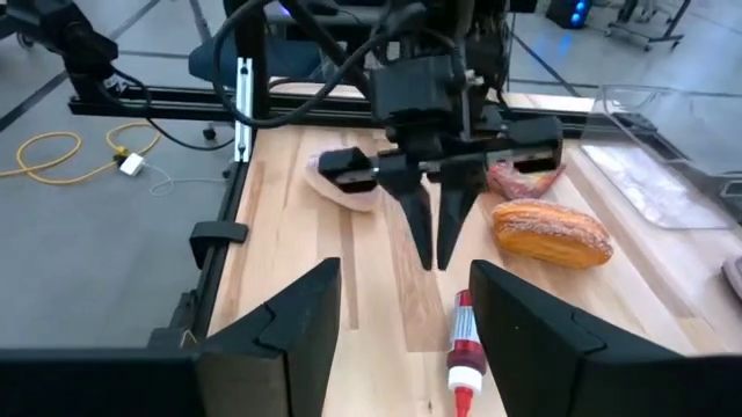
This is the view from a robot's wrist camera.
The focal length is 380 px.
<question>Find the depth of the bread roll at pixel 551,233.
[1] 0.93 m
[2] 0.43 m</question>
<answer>[2] 0.43 m</answer>
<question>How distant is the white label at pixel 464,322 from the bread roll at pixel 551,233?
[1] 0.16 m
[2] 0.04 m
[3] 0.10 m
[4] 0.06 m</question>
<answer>[1] 0.16 m</answer>
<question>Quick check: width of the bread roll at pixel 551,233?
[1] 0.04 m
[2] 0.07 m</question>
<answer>[2] 0.07 m</answer>
